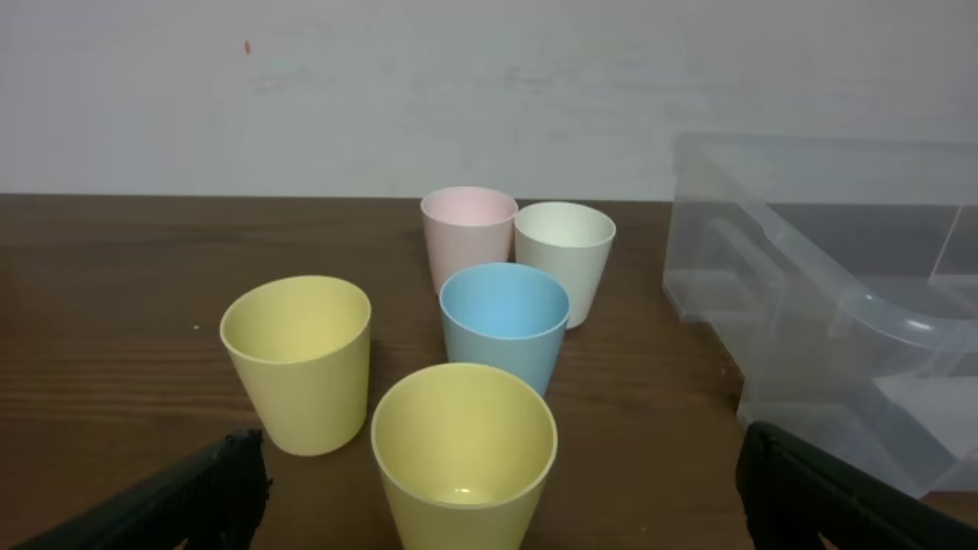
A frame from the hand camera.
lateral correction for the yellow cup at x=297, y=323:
left
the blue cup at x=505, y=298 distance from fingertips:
22.6 cm
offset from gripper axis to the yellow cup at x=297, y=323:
left 11.6 cm, then down 8.2 cm
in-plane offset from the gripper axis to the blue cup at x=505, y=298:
right 0.8 cm, then down 8.2 cm
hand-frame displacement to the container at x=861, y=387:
right 18.3 cm, then down 8.5 cm, then forward 12.5 cm
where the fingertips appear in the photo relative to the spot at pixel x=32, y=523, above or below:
above
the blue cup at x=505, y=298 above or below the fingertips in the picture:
above
